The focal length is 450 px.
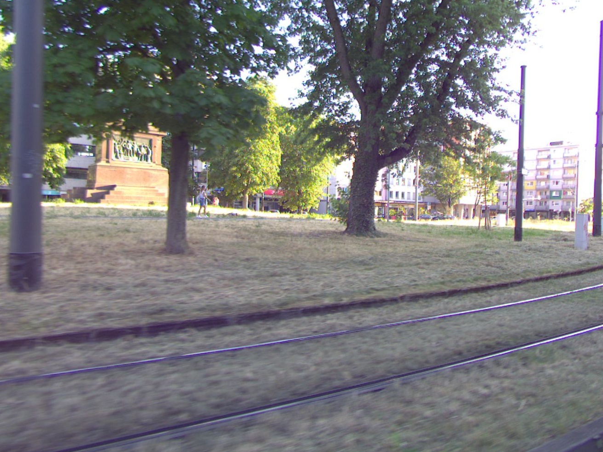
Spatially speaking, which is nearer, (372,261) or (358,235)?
(372,261)

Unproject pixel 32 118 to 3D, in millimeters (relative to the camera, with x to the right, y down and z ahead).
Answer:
(-3620, -1399, 6222)

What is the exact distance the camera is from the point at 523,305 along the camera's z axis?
6.92 metres

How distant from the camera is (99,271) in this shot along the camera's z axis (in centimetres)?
742

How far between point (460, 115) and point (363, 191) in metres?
4.16

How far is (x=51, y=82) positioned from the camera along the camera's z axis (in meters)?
8.16

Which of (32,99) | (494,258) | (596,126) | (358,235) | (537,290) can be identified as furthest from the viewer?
(596,126)

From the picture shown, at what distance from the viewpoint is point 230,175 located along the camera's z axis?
54067 mm

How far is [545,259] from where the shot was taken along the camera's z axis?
11666 millimetres

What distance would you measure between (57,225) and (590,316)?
13.1 m

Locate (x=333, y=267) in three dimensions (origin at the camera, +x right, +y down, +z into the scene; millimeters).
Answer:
(616, 756, 8570)

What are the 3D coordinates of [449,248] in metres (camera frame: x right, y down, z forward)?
(3.98, 0.59, 12.04)

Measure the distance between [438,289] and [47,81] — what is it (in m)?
7.47

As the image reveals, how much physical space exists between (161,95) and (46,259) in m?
3.53

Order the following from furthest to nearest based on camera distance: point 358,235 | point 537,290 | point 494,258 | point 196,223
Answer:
point 196,223 → point 358,235 → point 494,258 → point 537,290

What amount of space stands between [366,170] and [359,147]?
0.83 meters

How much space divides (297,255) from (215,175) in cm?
4570

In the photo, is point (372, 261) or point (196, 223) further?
point (196, 223)

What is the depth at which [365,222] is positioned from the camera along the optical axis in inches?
657

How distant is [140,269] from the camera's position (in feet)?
25.0

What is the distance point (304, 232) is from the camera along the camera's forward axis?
15727 mm

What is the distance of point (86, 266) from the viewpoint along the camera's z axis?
306 inches

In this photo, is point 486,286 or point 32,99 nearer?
point 32,99
